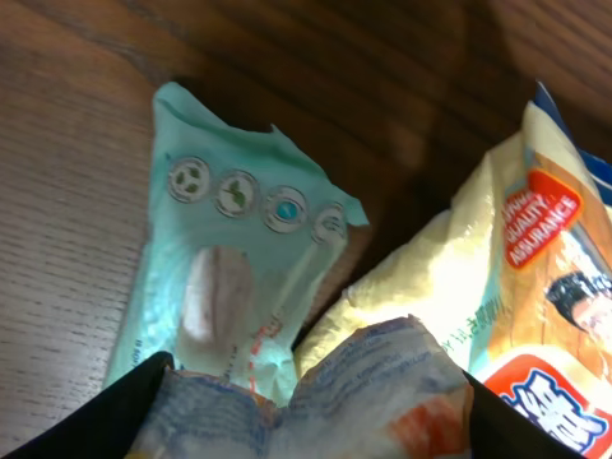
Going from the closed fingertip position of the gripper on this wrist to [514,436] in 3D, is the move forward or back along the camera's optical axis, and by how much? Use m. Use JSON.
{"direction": "back", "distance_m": 0.035}

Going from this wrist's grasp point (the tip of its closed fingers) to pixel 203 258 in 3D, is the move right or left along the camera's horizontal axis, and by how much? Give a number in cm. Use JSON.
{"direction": "left", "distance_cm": 2.7}

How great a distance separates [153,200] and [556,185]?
115 mm

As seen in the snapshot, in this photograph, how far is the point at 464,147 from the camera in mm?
173

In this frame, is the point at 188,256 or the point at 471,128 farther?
the point at 471,128

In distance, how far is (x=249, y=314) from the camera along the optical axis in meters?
0.129

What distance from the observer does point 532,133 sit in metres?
0.116

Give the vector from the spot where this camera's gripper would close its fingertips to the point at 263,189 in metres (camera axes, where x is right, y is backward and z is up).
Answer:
(-0.009, -0.030, 0.046)

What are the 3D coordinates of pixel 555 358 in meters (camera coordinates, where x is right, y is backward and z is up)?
(0.077, -0.129, -0.040)

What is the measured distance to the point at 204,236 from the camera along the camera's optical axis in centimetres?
12.3

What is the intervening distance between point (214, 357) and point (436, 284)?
0.258 feet

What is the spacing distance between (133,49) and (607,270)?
0.517 ft

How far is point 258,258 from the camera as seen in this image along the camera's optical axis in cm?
12.7

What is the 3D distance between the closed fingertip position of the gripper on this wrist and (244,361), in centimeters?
4.2

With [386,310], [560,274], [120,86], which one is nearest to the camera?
[560,274]

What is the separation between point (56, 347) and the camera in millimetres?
155

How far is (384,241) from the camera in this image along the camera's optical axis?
0.175 metres

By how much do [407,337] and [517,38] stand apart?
0.465ft

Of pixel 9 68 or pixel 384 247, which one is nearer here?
pixel 9 68

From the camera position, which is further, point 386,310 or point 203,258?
point 386,310

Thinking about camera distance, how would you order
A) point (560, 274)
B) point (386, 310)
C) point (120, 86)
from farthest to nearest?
point (386, 310) → point (120, 86) → point (560, 274)

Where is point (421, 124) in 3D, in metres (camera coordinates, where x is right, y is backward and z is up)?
(0.046, -0.165, 0.042)

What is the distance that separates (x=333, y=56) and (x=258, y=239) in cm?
7.4

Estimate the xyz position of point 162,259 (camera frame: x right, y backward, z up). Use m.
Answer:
(-0.044, -0.125, -0.009)

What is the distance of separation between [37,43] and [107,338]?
0.350 feet

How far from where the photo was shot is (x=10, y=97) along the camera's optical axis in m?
0.130

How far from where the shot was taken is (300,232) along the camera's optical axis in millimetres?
129
